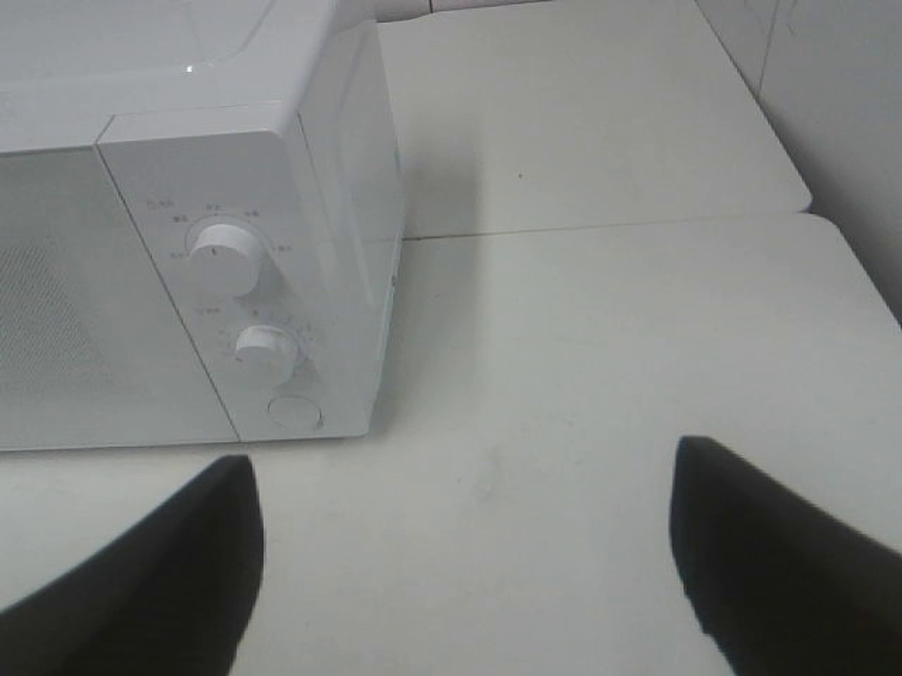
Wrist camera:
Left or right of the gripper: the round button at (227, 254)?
Left.
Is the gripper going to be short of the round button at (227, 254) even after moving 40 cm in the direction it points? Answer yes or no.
No.
